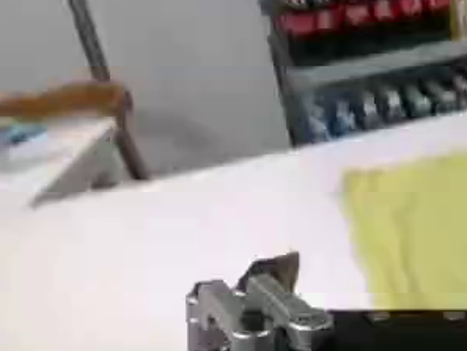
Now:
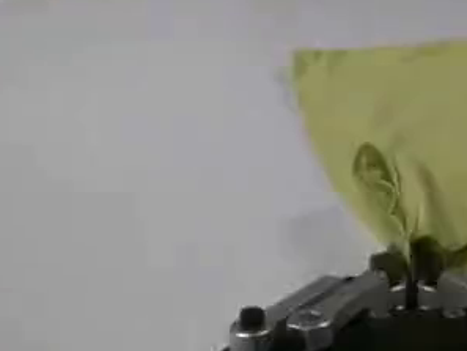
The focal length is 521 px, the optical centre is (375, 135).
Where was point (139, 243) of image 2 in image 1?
out of view
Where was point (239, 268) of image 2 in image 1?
out of view
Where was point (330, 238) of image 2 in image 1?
out of view
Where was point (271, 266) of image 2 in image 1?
out of view
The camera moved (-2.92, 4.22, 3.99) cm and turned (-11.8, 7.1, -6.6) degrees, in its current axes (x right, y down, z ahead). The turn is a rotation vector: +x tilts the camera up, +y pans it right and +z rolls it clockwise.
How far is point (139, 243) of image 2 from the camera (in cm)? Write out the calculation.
Same point in image 1: out of view, so can't triangulate
Estimated depth ≈ 22.9 cm
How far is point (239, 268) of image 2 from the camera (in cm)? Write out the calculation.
Same point in image 1: out of view, so can't triangulate
Estimated depth ≈ 21.7 cm
